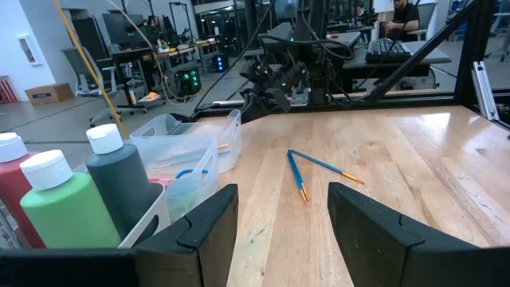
From the tips of the fingers, how far forward along the approach axis is the green bottle (mm)?
Roughly 70 millimeters.
Calculate the end-effector-frame translation, excluding approach, that aligns the gripper with the green bottle. Measure in mm.
Left 158 millimeters, down 52 millimeters.
